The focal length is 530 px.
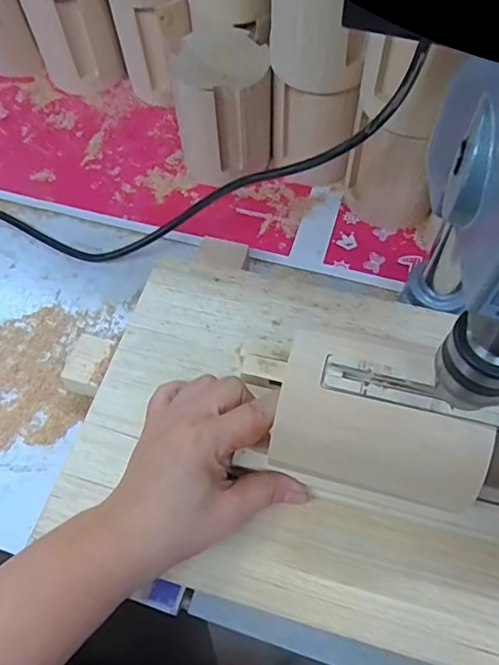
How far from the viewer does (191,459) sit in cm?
26.4

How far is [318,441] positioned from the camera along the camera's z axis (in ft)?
0.86

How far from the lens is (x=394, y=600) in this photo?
28.4 cm

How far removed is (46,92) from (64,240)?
0.668 ft

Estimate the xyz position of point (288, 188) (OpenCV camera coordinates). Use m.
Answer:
(0.035, -0.129, 0.478)

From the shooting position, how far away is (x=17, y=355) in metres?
0.40

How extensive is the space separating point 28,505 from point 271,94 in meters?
0.35

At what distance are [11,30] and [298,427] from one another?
500 millimetres

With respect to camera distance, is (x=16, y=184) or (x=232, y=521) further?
(x=16, y=184)

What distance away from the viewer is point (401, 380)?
0.25 metres

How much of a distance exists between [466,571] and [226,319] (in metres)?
0.21

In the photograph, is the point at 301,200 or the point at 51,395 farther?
the point at 301,200

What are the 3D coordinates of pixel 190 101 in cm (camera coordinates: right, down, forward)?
(-4.6, -17.9, 41.2)

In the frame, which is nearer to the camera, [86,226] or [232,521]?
[232,521]

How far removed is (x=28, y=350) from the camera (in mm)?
398

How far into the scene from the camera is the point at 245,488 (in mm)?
284

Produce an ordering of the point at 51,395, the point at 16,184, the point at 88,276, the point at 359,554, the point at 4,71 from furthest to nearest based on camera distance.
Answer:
the point at 4,71 > the point at 16,184 > the point at 88,276 > the point at 51,395 > the point at 359,554

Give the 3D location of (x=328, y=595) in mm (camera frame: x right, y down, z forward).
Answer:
(42, 141, 287)

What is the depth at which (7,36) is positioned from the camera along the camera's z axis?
0.53 meters

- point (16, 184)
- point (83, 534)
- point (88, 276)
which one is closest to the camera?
point (83, 534)

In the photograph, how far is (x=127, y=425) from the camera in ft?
1.10

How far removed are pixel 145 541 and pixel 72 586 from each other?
37mm

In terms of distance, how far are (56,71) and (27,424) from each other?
37.9 centimetres
